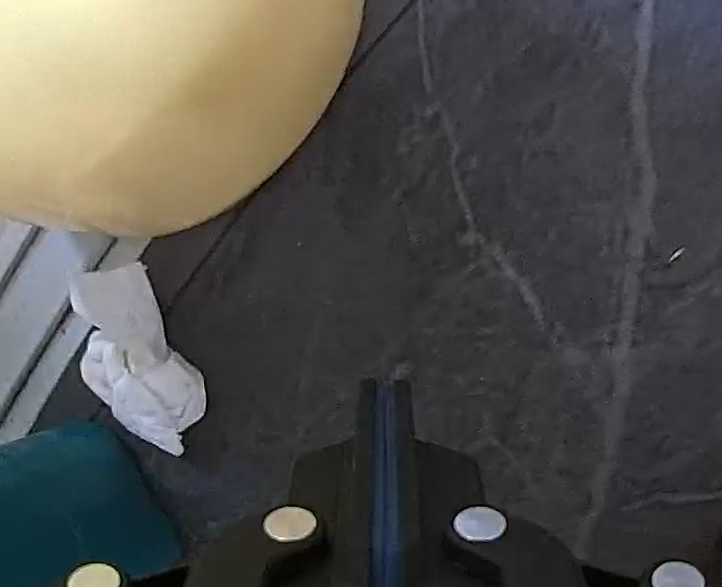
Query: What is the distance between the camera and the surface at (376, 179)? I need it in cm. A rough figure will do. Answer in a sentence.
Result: The estimated depth of the surface at (376, 179) from the camera is 23 centimeters.
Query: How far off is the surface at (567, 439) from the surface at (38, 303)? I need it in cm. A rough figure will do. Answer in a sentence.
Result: The real-world distance between the surface at (38, 303) and the surface at (567, 439) is approximately 24 centimeters.
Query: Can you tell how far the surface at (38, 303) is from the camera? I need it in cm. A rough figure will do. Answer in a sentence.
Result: Along the camera's viewing axis, the surface at (38, 303) is 27 centimeters out.
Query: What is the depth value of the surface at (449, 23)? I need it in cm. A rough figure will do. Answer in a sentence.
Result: The camera's distance to the surface at (449, 23) comes out to 23 centimeters.
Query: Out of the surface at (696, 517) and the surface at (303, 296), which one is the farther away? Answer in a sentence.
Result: Of the pair the surface at (696, 517) and the surface at (303, 296), the one farther out is the surface at (303, 296).
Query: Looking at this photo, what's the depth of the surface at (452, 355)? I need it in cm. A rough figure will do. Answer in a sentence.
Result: The camera sees the surface at (452, 355) at a depth of 22 centimeters.
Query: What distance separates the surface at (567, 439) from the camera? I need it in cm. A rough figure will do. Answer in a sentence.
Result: The camera sees the surface at (567, 439) at a depth of 21 centimeters.
